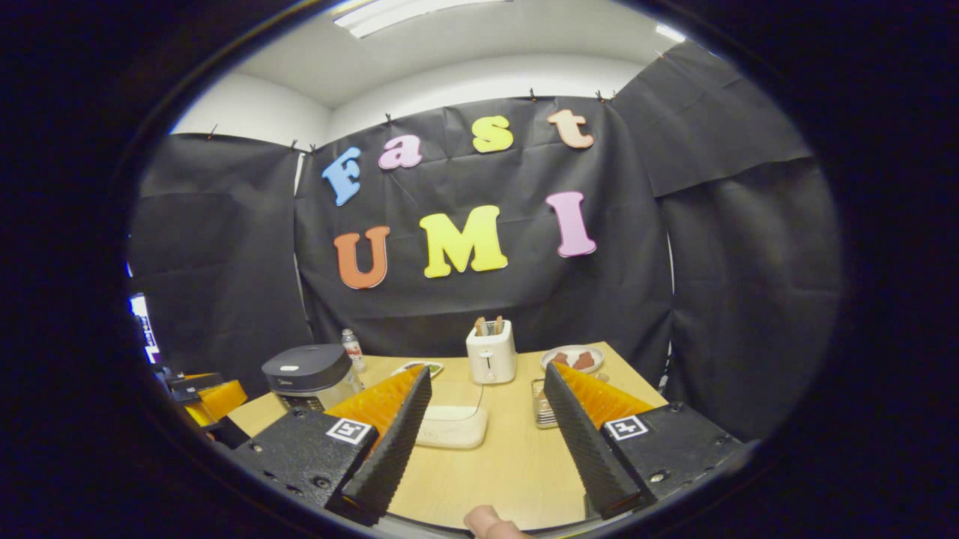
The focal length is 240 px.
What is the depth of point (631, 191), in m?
0.850
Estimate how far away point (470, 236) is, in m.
0.976
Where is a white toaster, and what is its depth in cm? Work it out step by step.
Location: (491, 349)
Opposite edges: (468, 357), (515, 349)
Apparent size = sqrt((515 - 468)**2 + (357 - 349)**2) = 48 px
Physical size ~ 13.3 cm
Depth = focal length * physical size / apparent size = 240 * 13.3 / 48 = 66.5 cm
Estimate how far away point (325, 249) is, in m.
1.006
